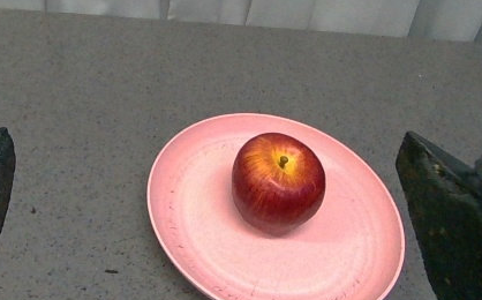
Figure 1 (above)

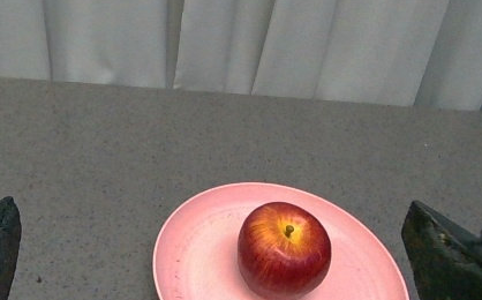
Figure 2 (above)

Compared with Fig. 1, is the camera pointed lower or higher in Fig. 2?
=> Higher
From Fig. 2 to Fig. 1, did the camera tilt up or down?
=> Down
